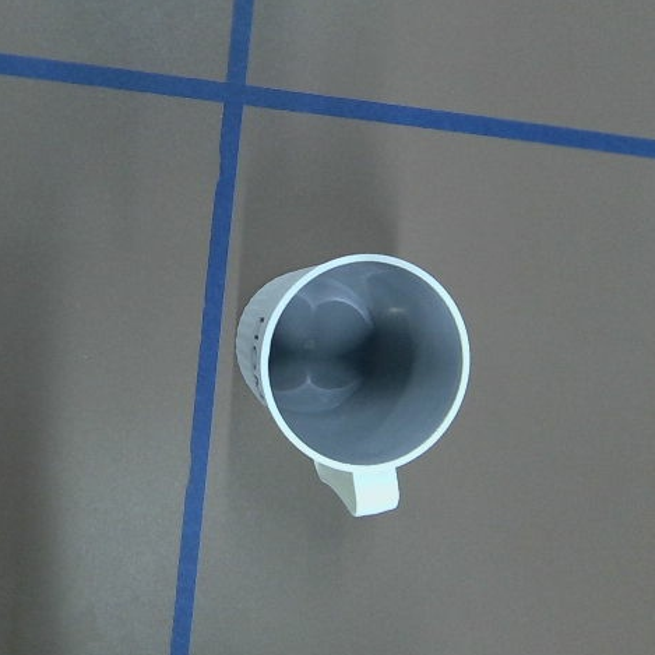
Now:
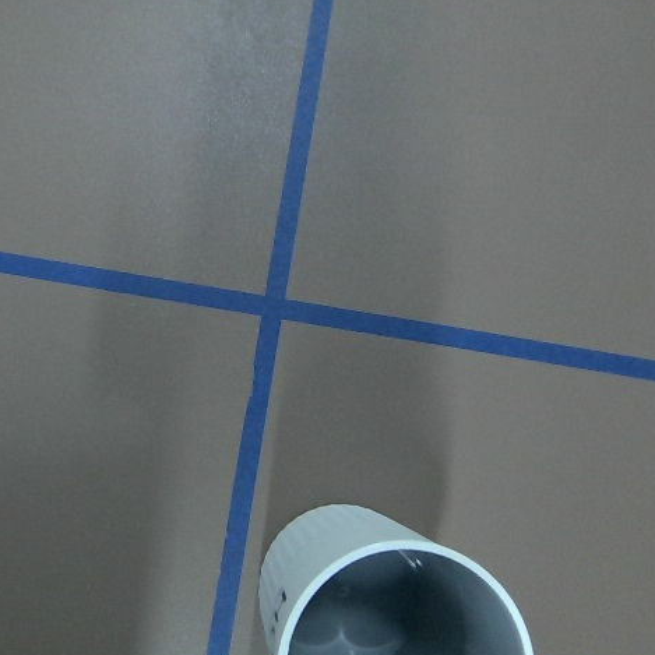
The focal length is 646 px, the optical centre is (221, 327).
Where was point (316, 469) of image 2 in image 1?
[281, 242]
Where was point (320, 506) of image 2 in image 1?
[286, 274]
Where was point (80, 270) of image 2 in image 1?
[45, 63]
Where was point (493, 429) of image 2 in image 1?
[436, 198]
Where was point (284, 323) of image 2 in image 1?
[245, 108]
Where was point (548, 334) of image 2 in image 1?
[484, 109]
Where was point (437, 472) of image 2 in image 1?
[388, 239]
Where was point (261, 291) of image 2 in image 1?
[223, 78]
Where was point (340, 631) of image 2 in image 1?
[307, 377]
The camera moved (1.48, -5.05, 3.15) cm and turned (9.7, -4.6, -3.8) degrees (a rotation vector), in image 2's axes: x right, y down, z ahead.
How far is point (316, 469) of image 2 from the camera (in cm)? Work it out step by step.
Match in image 1: (281, 242)
Lens distortion: small
Without the rotation = (281, 242) rotated by (-9.7, 4.6, 3.8) degrees = (335, 357)
Disparity in y = 357 - 469 = -112 px
Pixels from centre = 357 - 327 = 30 px
Depth = (focal length * move down - pixels from centre * move ahead) / disparity = (646 * (-5.05) - 30 * 3.15) / (-112) = (-3262.3 - 94.5) / (-112) = -3356.8 / (-112) = 30.0 cm
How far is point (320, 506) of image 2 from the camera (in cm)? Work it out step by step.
Match in image 1: (286, 274)
Lens distortion: small
Without the rotation = (286, 274) rotated by (-9.7, 4.6, 3.8) degrees = (339, 390)
Disparity in y = 390 - 506 = -116 px
Pixels from centre = 390 - 327 = 63 px
Depth = (focal length * move down - pixels from centre * move ahead) / disparity = (646 * (-5.05) - 63 * 3.15) / (-116) = (-3262.3 - 198.45) / (-116) = -3460.75 / (-116) = 29.8 cm
